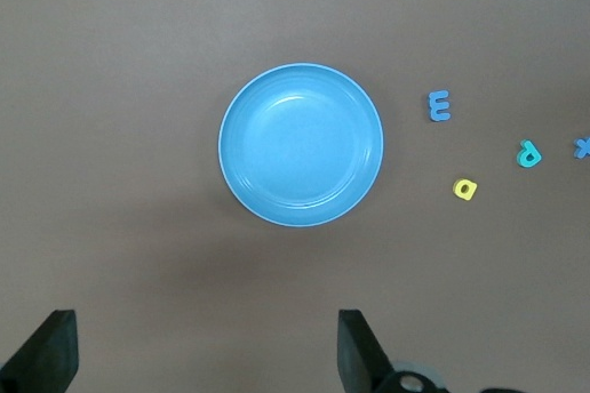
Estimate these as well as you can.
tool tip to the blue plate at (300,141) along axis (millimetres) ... 388
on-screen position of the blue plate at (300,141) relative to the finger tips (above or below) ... above
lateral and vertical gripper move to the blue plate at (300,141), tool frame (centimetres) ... right by 9, then up by 4
